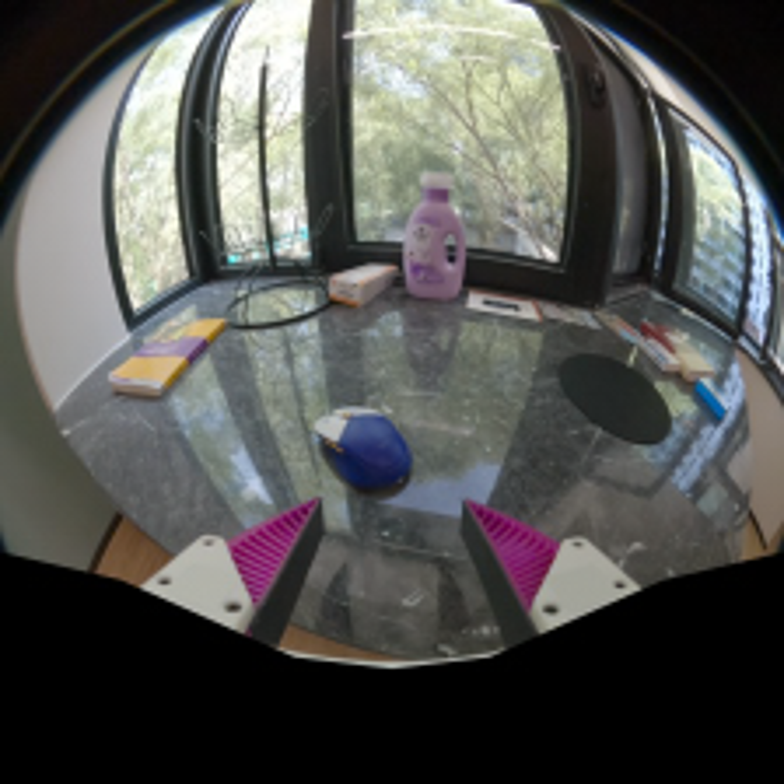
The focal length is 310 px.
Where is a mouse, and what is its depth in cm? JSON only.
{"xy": [362, 446], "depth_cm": 26.3}
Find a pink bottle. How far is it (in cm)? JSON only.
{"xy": [428, 267], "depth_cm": 58.6}
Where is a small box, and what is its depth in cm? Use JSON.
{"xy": [355, 288], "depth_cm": 57.6}
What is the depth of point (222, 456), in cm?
29.1
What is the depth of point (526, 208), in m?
0.587
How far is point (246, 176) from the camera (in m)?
0.665
